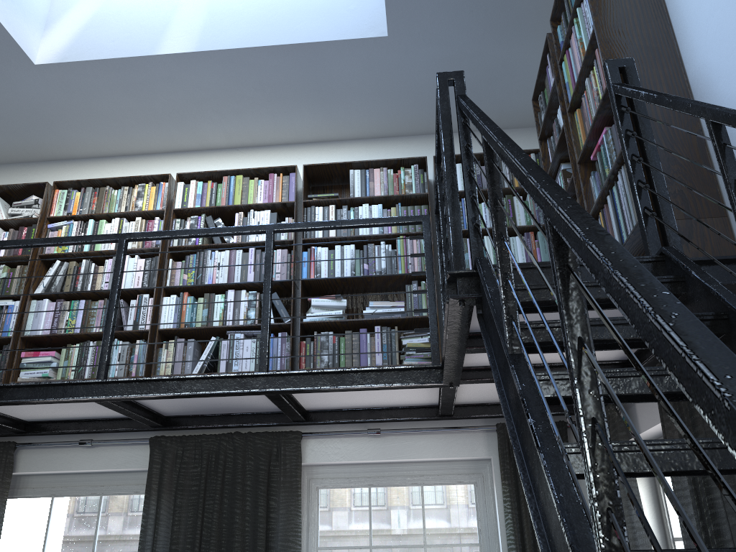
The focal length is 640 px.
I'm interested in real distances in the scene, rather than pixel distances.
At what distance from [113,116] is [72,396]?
84.5 inches

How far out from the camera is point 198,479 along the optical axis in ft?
12.4

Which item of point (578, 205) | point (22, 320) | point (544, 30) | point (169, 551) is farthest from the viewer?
point (22, 320)

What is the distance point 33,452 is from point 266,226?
2159 mm

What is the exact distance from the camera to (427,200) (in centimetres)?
430

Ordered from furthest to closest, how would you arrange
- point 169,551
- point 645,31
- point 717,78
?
point 169,551, point 645,31, point 717,78

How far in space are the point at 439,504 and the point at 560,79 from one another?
2.52 meters

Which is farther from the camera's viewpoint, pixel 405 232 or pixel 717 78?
pixel 405 232

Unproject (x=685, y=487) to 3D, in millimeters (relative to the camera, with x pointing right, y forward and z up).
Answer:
(1155, 2317, -863)

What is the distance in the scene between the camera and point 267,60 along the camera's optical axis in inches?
158

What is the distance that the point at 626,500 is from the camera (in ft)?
10.1

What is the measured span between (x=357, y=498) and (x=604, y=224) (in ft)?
7.54

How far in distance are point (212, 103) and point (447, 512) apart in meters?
3.06

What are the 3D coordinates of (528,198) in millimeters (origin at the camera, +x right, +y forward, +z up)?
(1051, 4168, 343)

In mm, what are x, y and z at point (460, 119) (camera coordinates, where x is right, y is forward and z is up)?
(335, 2309, 474)

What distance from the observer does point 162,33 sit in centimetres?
402

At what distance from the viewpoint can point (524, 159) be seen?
1154mm

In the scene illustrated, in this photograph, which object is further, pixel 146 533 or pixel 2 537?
pixel 2 537

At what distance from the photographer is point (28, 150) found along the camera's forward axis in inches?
191

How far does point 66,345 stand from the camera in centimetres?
422

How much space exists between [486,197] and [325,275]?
47.6 inches

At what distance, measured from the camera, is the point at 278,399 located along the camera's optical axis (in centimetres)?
330

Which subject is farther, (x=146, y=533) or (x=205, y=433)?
(x=205, y=433)
